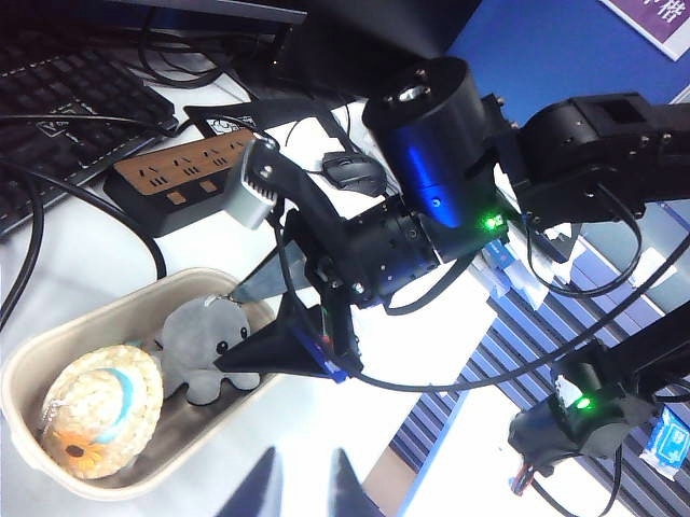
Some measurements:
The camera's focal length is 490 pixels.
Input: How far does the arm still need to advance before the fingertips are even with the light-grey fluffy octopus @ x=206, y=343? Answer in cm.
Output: About 20.1 centimetres
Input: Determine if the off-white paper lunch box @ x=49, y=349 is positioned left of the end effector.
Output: Yes
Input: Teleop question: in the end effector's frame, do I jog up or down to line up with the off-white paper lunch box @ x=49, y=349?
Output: Down
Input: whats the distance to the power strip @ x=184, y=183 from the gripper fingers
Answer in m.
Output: About 0.419 metres
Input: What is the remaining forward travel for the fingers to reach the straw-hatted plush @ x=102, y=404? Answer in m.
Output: About 0.133 metres
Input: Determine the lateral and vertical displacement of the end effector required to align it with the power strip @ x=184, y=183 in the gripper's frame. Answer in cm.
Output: Left: 15.6 centimetres and down: 8.4 centimetres
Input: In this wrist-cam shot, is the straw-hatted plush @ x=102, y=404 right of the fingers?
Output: No
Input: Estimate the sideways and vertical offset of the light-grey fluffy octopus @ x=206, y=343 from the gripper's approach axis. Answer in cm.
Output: Left: 9.4 centimetres and down: 13.4 centimetres
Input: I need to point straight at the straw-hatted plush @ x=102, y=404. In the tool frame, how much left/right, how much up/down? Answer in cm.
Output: Left: 13.0 centimetres and down: 12.2 centimetres
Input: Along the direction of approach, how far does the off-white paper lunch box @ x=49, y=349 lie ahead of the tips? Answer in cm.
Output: About 16.3 centimetres
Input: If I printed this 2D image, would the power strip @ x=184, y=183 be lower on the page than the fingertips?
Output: No
